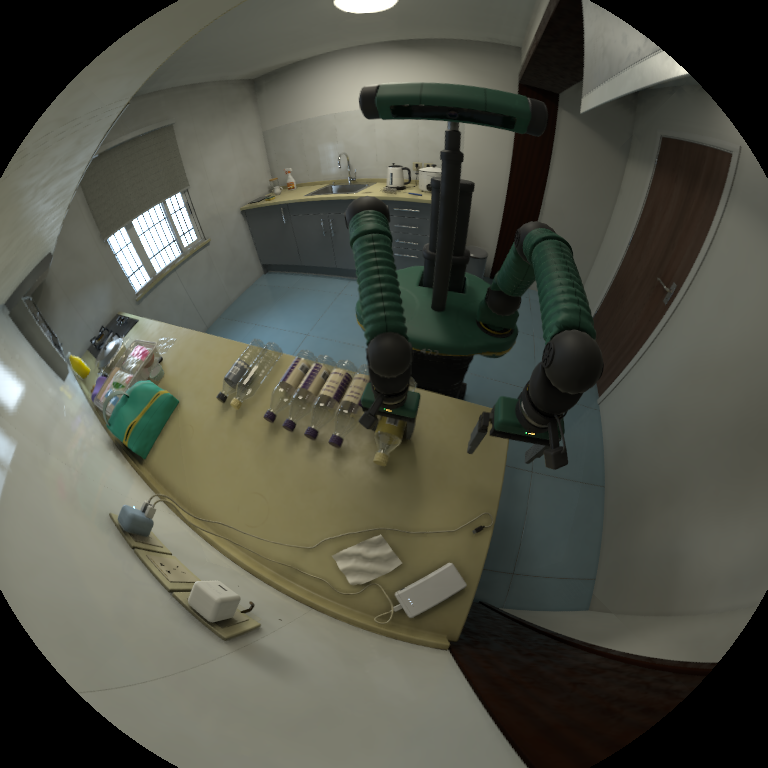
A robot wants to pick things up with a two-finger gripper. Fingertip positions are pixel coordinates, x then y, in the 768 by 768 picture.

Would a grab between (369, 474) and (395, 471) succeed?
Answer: No

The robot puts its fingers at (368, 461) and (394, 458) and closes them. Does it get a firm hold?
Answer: Yes

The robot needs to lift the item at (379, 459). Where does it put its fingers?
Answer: [[366, 458], [396, 465]]

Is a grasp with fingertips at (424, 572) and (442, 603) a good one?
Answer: Yes

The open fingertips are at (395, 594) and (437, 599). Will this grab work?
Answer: No

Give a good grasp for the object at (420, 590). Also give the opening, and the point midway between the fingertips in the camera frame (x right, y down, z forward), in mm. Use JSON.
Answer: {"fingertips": [[416, 575], [436, 607]], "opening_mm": 85, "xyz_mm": [86, 418, 407]}

